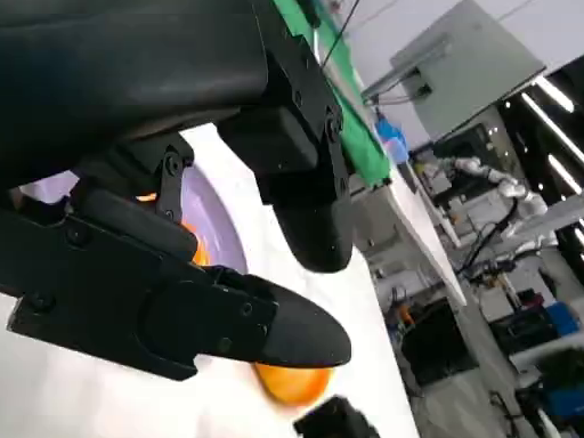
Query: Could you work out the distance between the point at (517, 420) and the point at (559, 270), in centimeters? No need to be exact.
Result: 181 cm
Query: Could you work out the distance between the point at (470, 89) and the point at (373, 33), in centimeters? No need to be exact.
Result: 91 cm
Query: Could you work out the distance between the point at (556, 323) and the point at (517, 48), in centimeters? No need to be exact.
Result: 447 cm
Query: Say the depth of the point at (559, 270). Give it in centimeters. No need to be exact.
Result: 502 cm
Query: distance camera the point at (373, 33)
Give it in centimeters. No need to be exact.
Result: 213 cm
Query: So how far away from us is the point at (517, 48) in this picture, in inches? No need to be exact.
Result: 52 in
